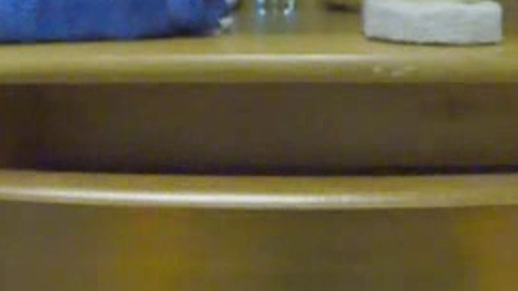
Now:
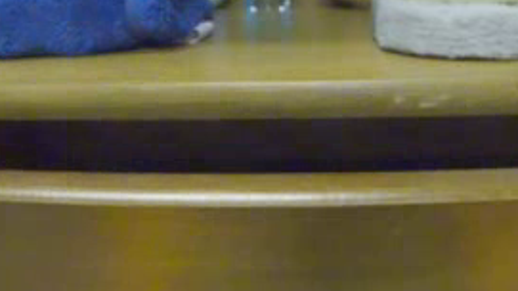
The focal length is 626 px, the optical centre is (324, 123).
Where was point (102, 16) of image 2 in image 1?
[149, 8]
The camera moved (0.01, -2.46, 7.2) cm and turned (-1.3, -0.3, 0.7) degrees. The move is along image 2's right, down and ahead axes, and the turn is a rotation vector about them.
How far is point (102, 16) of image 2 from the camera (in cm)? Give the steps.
Match in image 1: (149, 8)
Lens distortion: too large to triangulate
Depth ≈ 24.9 cm
